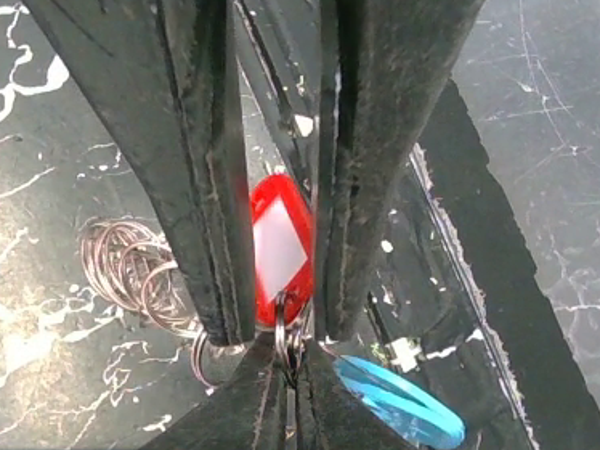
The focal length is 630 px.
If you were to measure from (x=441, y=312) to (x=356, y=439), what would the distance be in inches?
13.24

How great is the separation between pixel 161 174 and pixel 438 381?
34.8 cm

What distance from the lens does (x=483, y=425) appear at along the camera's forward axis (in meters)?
0.40

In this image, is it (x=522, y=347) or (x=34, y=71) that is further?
(x=522, y=347)

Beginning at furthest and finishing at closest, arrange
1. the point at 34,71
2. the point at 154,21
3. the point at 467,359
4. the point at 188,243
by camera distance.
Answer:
the point at 467,359 → the point at 34,71 → the point at 188,243 → the point at 154,21

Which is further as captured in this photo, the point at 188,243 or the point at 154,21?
the point at 188,243

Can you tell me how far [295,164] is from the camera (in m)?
0.41

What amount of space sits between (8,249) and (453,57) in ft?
1.09

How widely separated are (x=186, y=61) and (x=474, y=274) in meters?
0.37

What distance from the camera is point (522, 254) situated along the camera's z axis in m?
0.43

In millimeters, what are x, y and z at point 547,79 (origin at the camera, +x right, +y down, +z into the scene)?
(180, -105, 465)

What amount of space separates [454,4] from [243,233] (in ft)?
0.15

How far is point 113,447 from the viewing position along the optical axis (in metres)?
0.34

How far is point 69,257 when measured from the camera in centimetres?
35.8

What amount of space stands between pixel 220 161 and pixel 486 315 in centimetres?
35.9

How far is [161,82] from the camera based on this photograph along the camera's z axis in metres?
0.07

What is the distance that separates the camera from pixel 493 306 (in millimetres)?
415

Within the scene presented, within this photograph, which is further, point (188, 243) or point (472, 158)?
point (472, 158)

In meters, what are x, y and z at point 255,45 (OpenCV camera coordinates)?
(-0.029, -0.115, 0.415)

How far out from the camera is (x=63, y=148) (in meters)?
0.37

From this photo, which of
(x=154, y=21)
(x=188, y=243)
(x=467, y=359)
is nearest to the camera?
(x=154, y=21)

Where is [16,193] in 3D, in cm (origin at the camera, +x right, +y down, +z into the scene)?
(-16.2, -1.8, 35.9)

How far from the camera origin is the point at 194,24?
81 millimetres
